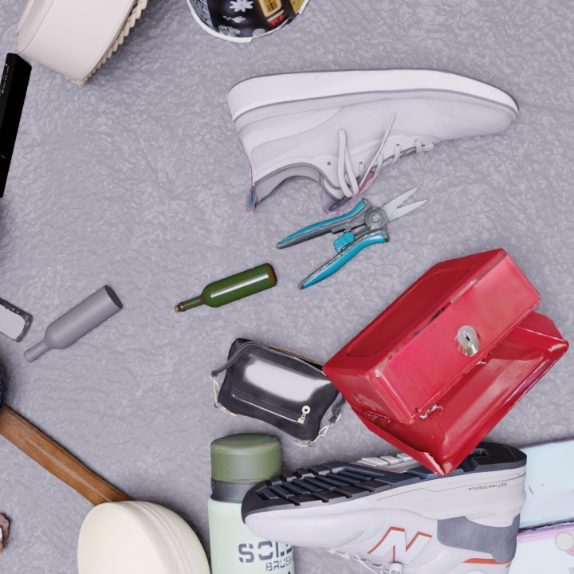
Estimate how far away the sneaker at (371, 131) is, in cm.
67.8
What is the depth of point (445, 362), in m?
0.551
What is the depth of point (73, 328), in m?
0.733
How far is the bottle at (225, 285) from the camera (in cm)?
72.1
